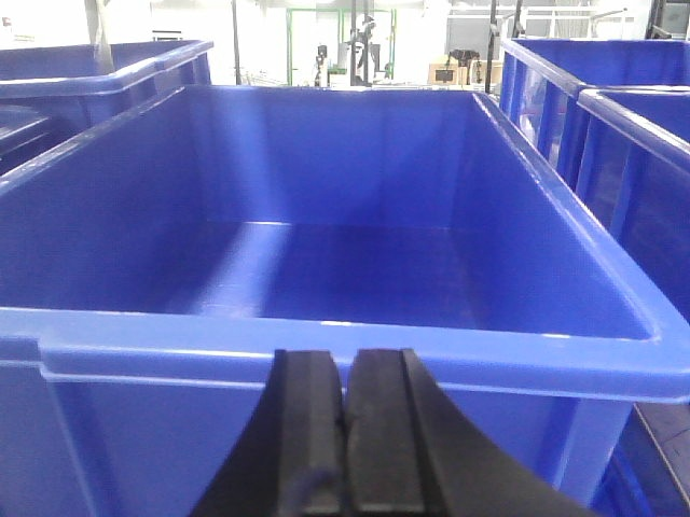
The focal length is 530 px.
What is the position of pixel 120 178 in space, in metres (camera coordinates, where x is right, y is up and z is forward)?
(-0.186, 0.052, 0.447)

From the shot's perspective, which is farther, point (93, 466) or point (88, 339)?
point (93, 466)

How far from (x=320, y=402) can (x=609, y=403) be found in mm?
142

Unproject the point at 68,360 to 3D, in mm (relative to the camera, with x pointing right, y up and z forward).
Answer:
(-95, -41, 186)

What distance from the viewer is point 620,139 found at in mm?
482

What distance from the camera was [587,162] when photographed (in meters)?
0.547

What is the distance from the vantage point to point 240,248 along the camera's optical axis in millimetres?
604

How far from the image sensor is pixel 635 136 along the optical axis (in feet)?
1.442

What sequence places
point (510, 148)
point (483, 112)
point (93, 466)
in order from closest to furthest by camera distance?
point (93, 466) < point (510, 148) < point (483, 112)

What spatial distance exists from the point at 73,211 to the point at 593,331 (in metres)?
0.337

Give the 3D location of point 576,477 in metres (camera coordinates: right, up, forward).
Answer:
(0.091, -0.093, 0.212)

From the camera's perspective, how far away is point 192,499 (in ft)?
0.773

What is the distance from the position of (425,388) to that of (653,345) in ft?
0.419

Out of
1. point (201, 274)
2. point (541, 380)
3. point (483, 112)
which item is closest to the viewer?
point (541, 380)

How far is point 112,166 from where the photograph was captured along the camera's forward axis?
17.12 inches

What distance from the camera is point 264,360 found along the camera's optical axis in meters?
0.181

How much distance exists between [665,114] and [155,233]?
1.762ft

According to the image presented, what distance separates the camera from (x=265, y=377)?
0.184 m

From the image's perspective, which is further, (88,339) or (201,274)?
(201,274)

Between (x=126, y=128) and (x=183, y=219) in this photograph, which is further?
(x=183, y=219)

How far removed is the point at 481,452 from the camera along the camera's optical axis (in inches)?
3.05

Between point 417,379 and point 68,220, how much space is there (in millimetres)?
345

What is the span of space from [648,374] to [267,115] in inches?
20.04
